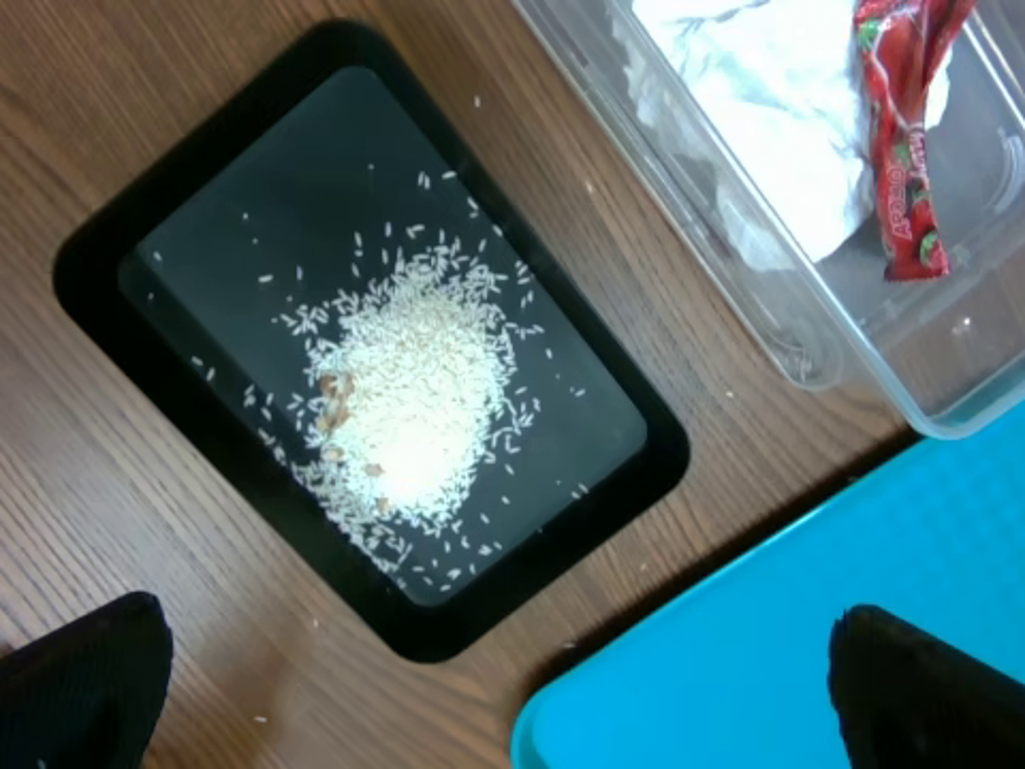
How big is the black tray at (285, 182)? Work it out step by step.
Physical size: about 29.6 cm
Opposite edges: (193, 137), (560, 573)
Size in pixels = sqrt((560 - 193)^2 + (573 - 137)^2) = 570 px
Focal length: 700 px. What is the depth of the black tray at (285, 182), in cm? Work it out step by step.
Distance from the camera = focal length * physical size / size in pixels = 700 * 29.6 / 570 = 36.4 cm
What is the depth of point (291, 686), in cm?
39.9
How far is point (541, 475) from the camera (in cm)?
38.4
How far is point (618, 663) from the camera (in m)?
0.410
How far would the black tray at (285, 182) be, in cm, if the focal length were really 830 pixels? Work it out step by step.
Distance from the camera = focal length * physical size / size in pixels = 830 * 29.6 / 570 = 43.1 cm
